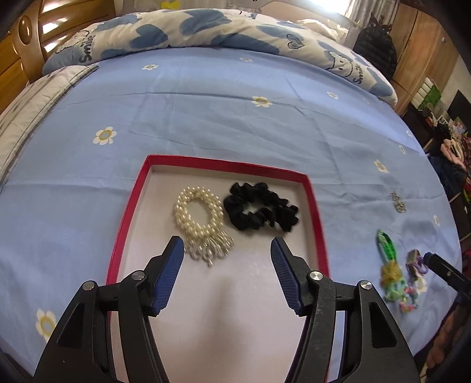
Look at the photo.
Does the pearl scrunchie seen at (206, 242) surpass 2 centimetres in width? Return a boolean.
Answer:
true
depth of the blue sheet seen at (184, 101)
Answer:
The blue sheet seen at (184, 101) sits about 32.1 centimetres away.
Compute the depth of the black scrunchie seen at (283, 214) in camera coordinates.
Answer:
I'd say 19.1 centimetres.
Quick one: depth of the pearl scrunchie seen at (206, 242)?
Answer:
Roughly 18.2 centimetres.
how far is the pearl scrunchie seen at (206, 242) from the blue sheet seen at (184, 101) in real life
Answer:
I'd say 27.8 centimetres.
